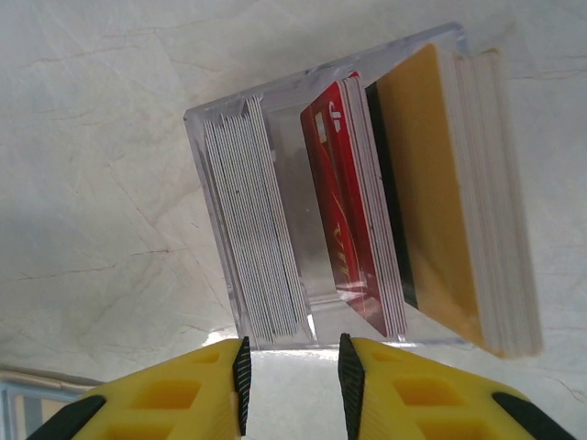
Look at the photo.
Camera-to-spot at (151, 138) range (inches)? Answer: 7.6
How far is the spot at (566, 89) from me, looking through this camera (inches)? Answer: 6.2
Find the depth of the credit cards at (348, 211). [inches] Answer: 5.0
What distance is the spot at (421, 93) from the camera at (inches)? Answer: 3.9
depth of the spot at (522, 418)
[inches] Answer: 2.2
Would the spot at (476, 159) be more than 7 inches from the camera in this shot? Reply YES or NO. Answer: NO.
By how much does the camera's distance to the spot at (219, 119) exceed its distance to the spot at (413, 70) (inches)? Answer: 1.1
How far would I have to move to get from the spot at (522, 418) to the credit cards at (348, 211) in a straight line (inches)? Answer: 3.1
